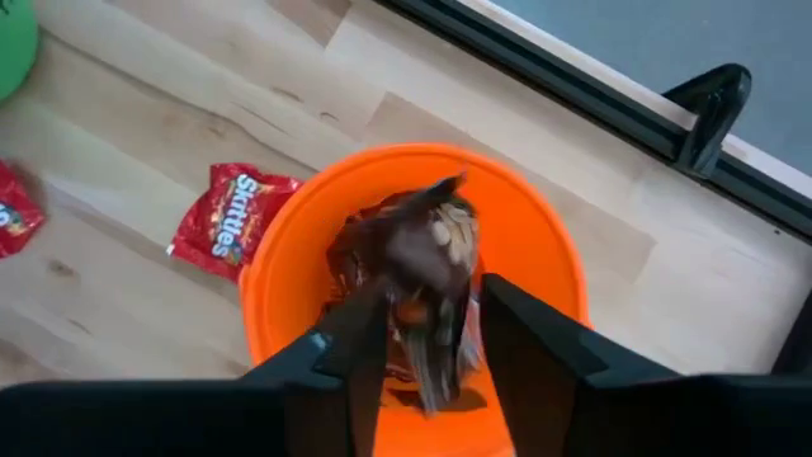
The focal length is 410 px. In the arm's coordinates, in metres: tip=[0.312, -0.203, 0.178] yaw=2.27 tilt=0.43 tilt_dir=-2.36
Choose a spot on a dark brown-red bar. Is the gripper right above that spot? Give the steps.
Dark brown-red bar: at (430, 259)
Where the gripper would land: (443, 294)
Offset right in the picture: about -0.002 m
Offset up in the picture: about 0.010 m
Picture right, in the arm's axes = (cos(yaw), sin(yaw)) = (cos(2.27), sin(2.27)) = (-0.644, 0.765)
Picture up, in the arm's axes = (-sin(yaw), cos(yaw)) = (-0.765, -0.644)
Move = offset right * picture right + offset up * picture up = -0.002 * (-0.644, 0.765) + 0.010 * (-0.765, -0.644) = (-0.006, -0.008) m
Target = tip + move = (0.312, -0.203) + (-0.006, -0.008) = (0.306, -0.211) m
Length of the move = sqrt((-0.006)^2 + (-0.008)^2) = 0.010 m
Lined up (within 0.02 m)? 0.010 < 0.02, so yes
